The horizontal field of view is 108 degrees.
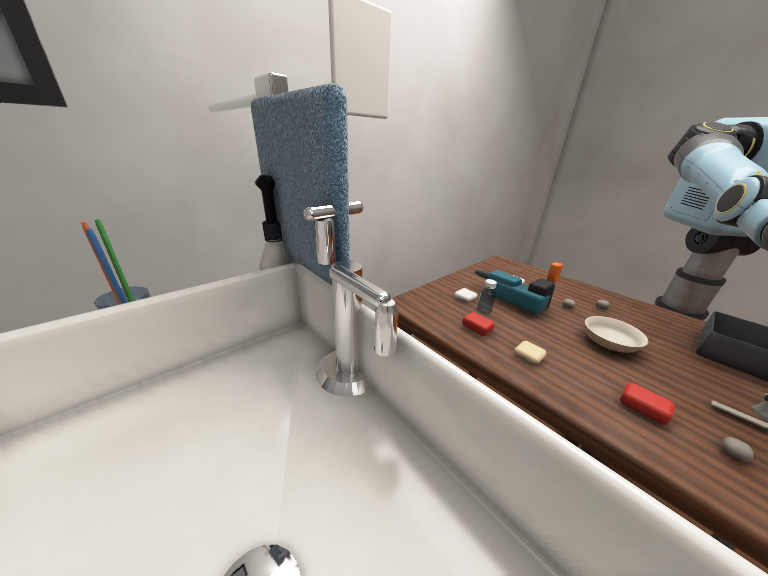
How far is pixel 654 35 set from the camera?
1.83m

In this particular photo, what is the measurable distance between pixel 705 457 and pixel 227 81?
1.25 m

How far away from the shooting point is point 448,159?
148.3cm

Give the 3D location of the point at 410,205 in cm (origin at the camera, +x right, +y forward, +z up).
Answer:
(13.5, 142.2, 41.9)

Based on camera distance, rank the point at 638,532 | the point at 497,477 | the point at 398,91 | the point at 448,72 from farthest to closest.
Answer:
the point at 448,72 > the point at 398,91 > the point at 497,477 > the point at 638,532

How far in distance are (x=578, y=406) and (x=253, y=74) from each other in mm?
1117

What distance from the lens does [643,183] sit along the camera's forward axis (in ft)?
6.78

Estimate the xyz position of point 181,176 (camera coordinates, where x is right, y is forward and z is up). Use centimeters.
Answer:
(-56.4, 77.9, 31.1)

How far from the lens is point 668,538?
0.558ft

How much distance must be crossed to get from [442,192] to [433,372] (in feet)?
4.69

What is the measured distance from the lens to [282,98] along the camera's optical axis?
38.4cm

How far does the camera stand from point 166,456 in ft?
1.02

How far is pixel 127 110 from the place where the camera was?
2.189 feet

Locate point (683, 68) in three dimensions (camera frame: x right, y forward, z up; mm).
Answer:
(1909, 1783, 1399)

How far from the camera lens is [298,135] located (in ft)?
1.24

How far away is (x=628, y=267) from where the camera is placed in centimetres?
226.9

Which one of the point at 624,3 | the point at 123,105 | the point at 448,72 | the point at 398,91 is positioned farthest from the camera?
the point at 624,3

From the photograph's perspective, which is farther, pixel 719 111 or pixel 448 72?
pixel 719 111

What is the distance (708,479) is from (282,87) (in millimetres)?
813

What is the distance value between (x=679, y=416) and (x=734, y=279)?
7.740 ft

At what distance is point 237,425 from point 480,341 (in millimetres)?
470

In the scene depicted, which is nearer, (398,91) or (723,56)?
(398,91)

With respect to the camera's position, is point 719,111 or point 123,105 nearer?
point 123,105
